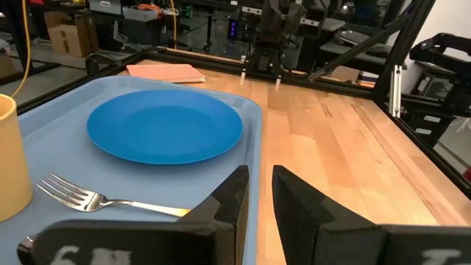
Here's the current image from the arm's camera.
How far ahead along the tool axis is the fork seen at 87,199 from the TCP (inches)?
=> ~5.0 inches.
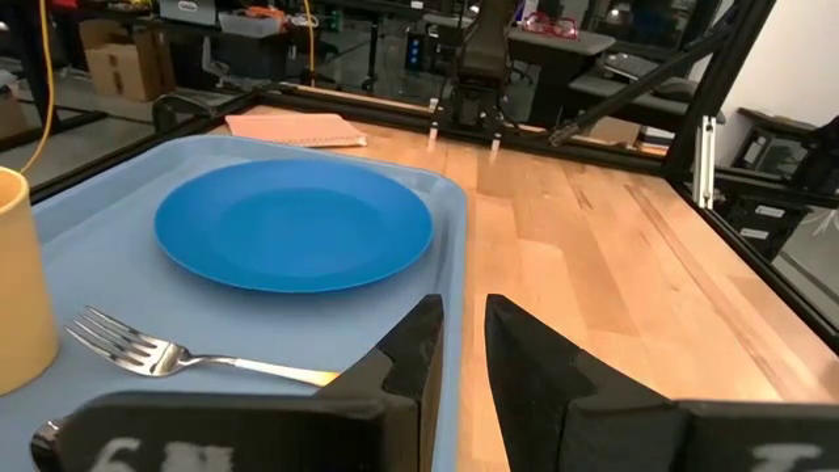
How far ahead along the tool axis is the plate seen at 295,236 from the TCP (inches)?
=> ~11.2 inches.
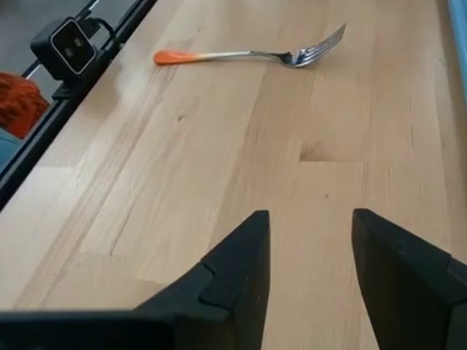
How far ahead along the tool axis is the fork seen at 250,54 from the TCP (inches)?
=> ~11.1 inches.
